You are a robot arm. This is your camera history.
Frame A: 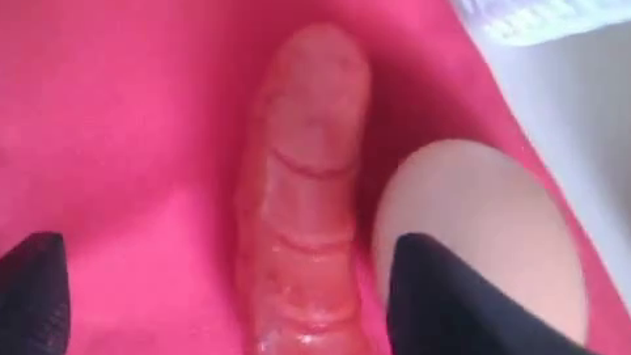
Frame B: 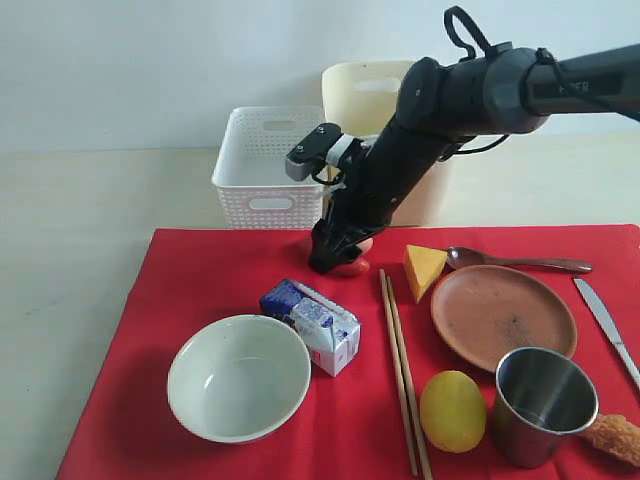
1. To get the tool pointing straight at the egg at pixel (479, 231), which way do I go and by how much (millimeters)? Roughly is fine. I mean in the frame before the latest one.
48 millimetres right, then 5 millimetres up
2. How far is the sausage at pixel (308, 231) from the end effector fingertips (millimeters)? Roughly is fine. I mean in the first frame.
27 millimetres
